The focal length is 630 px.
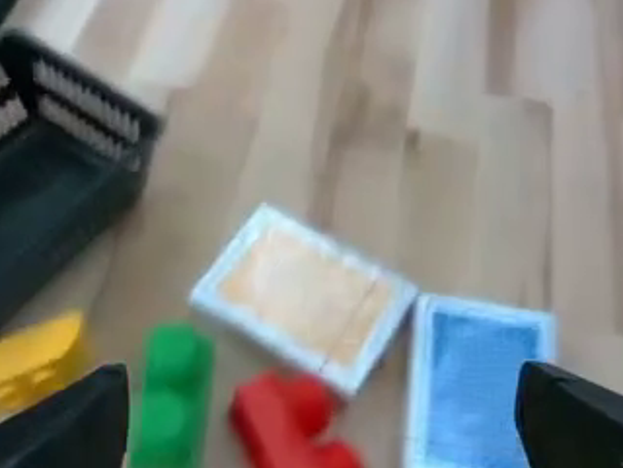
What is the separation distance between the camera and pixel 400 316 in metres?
0.300

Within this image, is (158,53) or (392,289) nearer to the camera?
(392,289)

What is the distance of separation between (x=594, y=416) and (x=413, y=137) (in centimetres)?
31.3

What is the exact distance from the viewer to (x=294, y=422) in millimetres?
256

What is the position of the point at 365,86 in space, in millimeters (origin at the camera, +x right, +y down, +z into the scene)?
(33, -92, 408)

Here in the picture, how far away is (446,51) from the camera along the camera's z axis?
43.1cm

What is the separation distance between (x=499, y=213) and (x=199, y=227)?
0.167 m

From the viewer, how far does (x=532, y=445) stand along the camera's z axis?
102 millimetres

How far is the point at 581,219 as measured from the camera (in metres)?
0.364

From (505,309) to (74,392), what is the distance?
25.2 cm

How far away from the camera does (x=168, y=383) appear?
0.842 feet

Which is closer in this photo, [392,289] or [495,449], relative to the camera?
[495,449]

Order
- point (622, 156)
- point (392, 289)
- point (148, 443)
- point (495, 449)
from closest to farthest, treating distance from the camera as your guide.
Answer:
point (148, 443)
point (495, 449)
point (392, 289)
point (622, 156)

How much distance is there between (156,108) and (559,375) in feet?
1.077

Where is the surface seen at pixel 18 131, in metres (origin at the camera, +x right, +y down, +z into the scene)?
(-0.169, -0.059, 0.357)

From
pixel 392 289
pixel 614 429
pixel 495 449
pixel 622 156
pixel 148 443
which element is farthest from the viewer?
pixel 622 156

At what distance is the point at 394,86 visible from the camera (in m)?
0.410

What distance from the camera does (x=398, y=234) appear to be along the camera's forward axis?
1.142 ft

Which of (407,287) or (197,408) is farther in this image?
(407,287)

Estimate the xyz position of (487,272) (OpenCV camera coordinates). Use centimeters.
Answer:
(9.3, 2.1, 34.0)

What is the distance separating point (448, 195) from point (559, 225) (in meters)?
0.063

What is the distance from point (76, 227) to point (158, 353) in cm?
8.0

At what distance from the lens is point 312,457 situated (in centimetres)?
24.8
